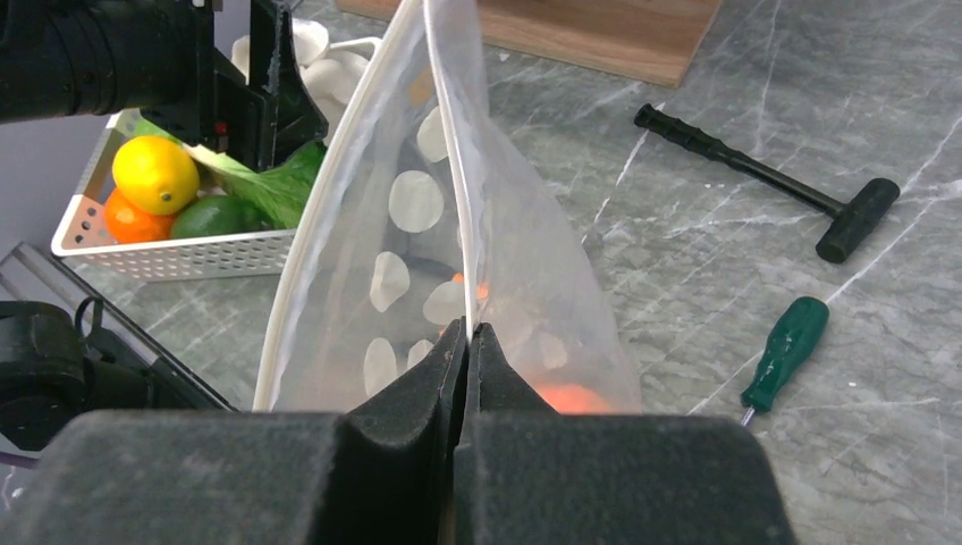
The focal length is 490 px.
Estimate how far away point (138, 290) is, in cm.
49.9
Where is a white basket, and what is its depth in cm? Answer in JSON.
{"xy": [245, 254], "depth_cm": 42.4}
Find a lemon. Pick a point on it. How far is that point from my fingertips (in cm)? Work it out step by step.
Where the fingertips would meet: pixel (470, 332), depth ≈ 14.9 cm
Lemon: pixel (154, 169), depth ≈ 41.3 cm
Ahead = object depth - fingertip depth = 41.3 - 14.9 = 26.4 cm
Right of the fingertips ≈ -27.8 cm
Down from the fingertips ≈ -10.4 cm
Total distance = √(ahead² + right² + down²) = √(26.4² + (-27.8)² + (-10.4)²) = 39.7 cm
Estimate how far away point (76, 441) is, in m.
0.032
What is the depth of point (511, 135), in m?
0.477
